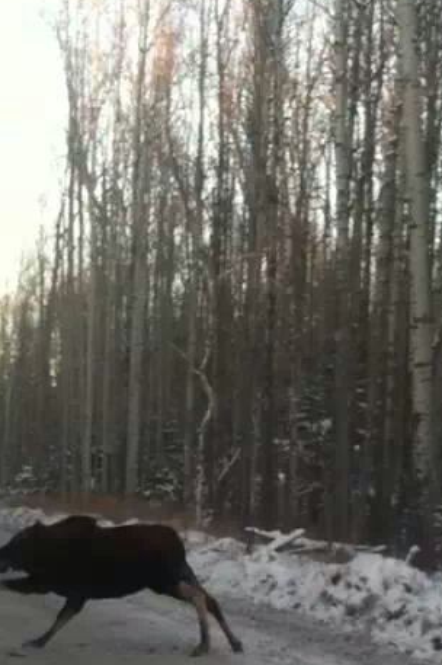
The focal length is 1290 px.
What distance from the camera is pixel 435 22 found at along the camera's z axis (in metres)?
22.1

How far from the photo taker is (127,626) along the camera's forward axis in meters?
12.7

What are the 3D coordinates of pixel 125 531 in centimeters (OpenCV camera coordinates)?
(-79, 166, 1066)

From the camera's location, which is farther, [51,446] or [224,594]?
[51,446]

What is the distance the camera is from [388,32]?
77.9 feet

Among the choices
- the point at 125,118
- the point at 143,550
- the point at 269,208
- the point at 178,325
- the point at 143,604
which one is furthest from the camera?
the point at 178,325

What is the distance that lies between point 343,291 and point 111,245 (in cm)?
2271

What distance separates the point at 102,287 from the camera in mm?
43836

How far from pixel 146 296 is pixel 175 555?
3068 centimetres

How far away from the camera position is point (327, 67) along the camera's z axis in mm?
26194

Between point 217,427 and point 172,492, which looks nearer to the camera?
point 217,427

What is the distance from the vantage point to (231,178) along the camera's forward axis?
104ft

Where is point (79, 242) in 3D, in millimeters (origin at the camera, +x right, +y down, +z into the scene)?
(-4774, -3008, 43879)

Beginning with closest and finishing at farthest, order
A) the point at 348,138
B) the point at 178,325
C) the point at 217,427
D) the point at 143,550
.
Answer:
the point at 143,550 → the point at 348,138 → the point at 217,427 → the point at 178,325

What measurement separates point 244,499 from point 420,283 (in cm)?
993

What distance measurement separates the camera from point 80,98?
4084 cm

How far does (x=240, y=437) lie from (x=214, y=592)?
10.8 meters

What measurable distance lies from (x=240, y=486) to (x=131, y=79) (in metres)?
16.0

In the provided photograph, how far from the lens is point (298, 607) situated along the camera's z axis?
47.6ft

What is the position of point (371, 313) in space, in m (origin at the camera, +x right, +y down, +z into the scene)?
(3.06, -0.37, 26.59)

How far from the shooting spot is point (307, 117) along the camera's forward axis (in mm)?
27298

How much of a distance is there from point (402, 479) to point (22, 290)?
181 ft
